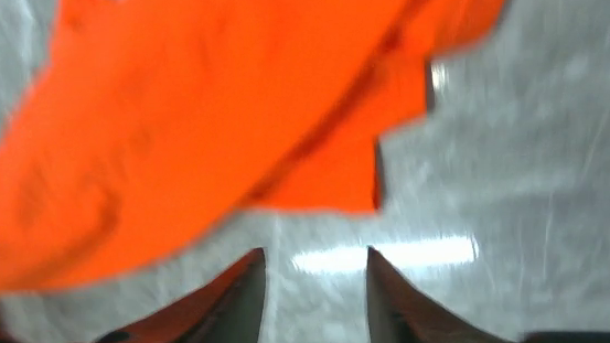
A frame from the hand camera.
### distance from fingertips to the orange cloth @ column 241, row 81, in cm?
12.0 cm

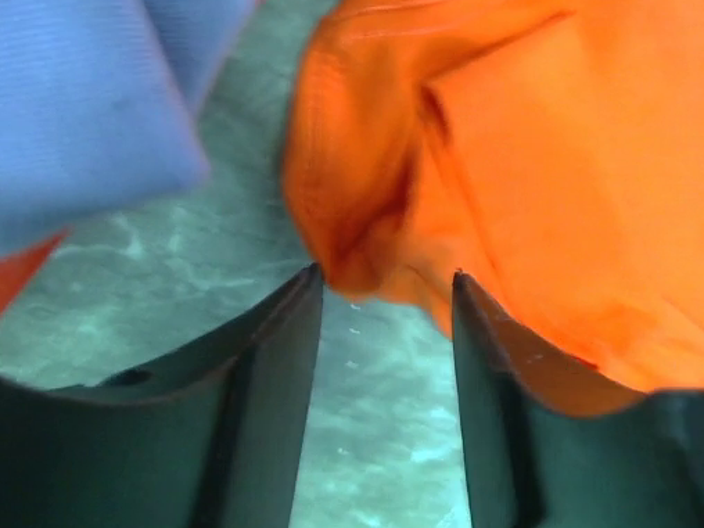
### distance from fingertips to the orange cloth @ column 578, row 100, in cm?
11.3 cm

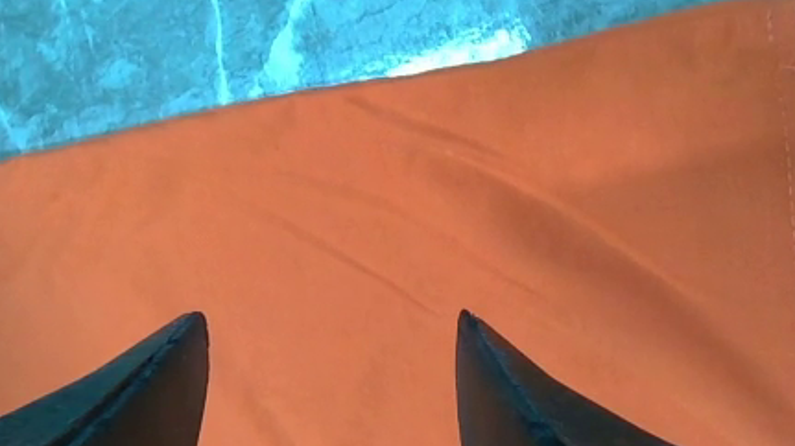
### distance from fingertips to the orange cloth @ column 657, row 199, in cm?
11.0 cm

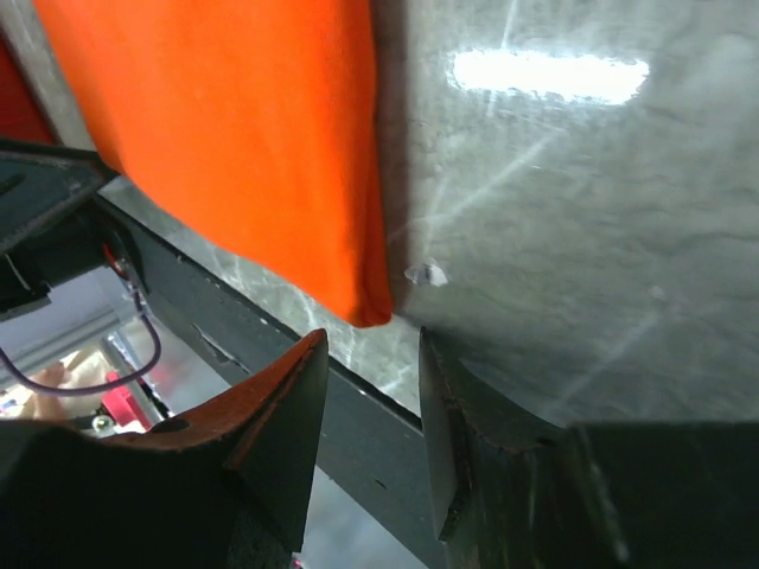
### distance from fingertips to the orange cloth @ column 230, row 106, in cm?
8.5 cm

